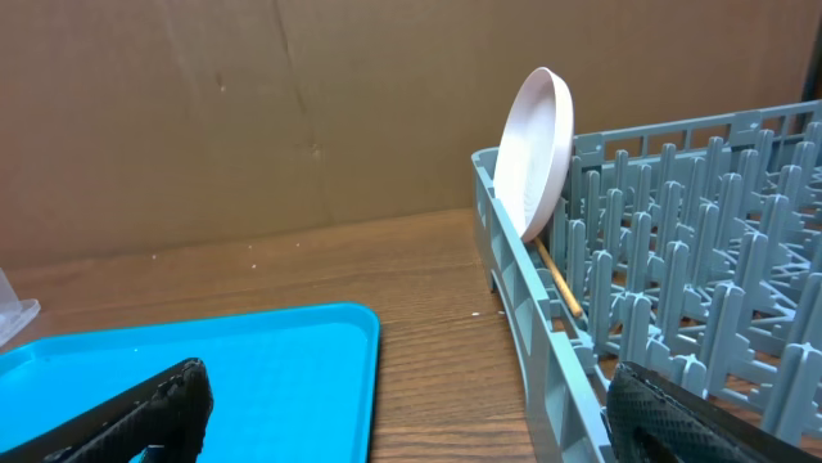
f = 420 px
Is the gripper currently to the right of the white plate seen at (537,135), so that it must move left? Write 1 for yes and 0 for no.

0

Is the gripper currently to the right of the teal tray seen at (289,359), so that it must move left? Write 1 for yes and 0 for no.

1

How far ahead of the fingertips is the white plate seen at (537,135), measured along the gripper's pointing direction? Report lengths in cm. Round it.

Looks like 39 centimetres.

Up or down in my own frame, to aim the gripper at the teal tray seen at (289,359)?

The gripper should go down.

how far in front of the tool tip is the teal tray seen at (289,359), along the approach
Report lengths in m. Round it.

Around 0.22 metres forward.

